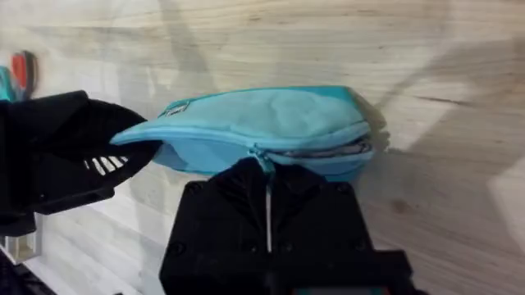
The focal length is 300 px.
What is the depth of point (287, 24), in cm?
26.8
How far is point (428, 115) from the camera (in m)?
0.217
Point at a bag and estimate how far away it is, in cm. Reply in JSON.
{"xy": [323, 138], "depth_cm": 20.1}
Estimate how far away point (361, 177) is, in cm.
24.8
